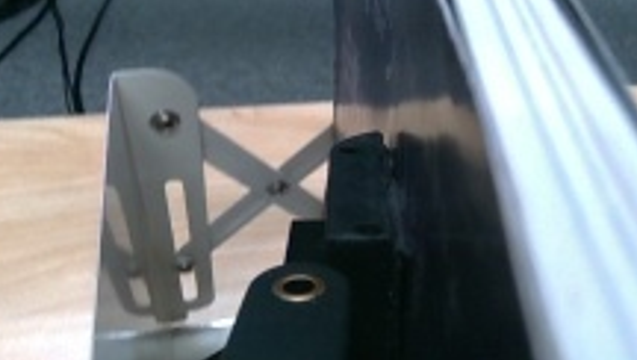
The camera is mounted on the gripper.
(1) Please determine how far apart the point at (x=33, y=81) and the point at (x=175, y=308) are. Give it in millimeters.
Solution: 1082mm
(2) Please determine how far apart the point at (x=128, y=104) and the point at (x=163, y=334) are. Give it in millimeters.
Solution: 149mm
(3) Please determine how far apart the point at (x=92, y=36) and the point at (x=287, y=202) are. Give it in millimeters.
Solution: 1201mm
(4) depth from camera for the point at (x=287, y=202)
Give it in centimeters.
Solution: 26cm
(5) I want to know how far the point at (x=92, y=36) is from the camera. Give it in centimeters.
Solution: 133cm
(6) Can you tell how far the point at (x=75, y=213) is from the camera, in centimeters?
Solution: 36cm
